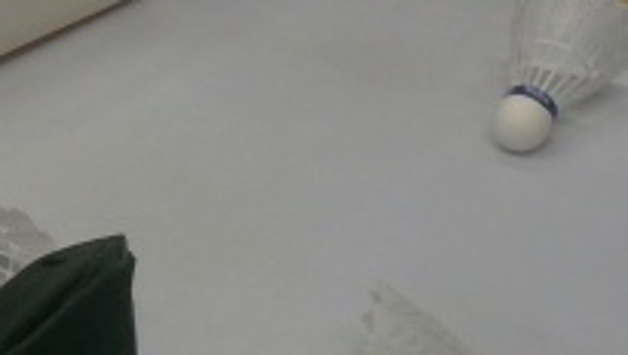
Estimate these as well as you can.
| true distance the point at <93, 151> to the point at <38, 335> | 28.0 centimetres. |
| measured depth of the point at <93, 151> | 33.6 centimetres. |
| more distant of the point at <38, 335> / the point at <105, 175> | The point at <105, 175>. |
